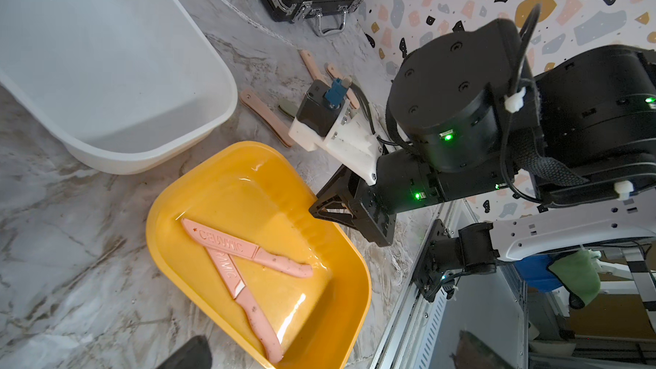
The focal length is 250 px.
To aim at the white tub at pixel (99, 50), where should the TCP go, across and up or down? -> left by 0.237 metres; up by 0.108 metres
For the yellow tray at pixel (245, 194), what's the left/right correction for the gripper? -> left by 0.109 metres
How far from the camera would you say the yellow tray is? -> 0.308 metres
tcp to the white tub along the approach axis, how far -> 0.229 metres
